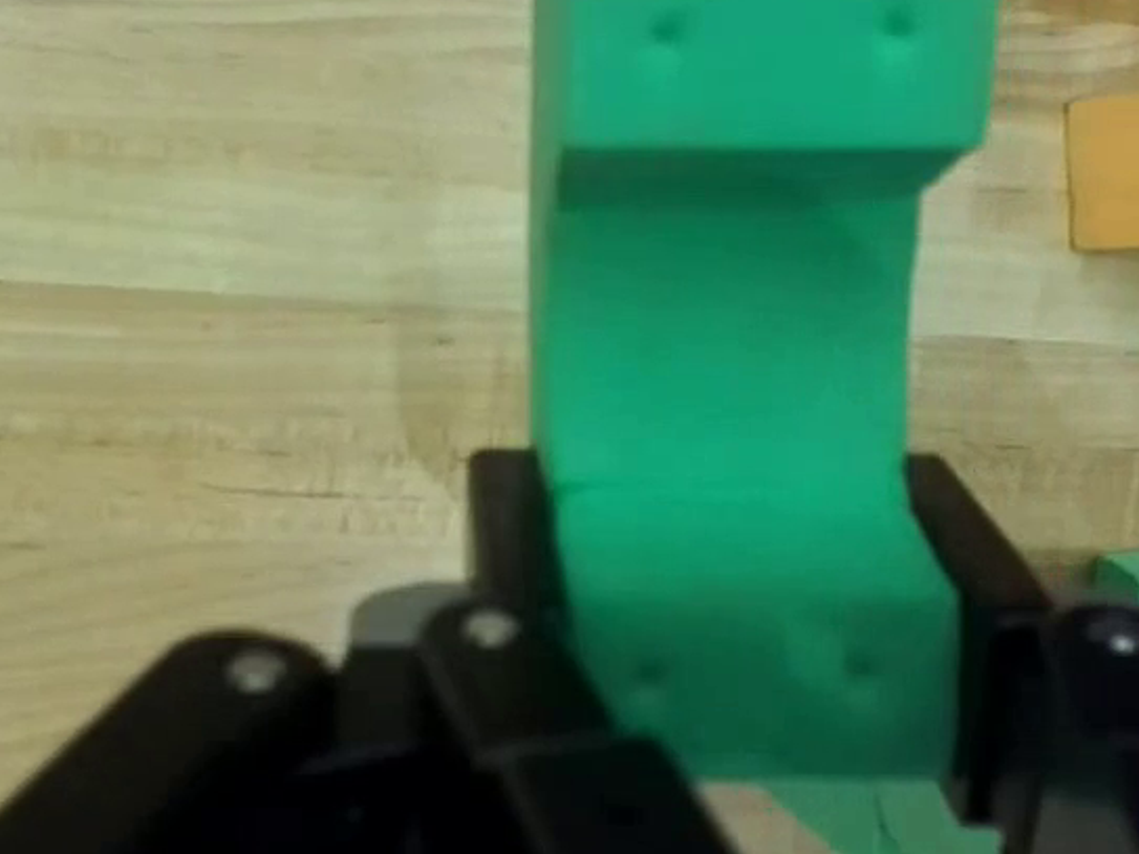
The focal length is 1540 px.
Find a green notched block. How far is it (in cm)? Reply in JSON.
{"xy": [766, 59], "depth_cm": 13.7}
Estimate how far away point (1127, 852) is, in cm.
9.5
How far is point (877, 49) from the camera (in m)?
0.14
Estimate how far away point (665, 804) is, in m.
0.10
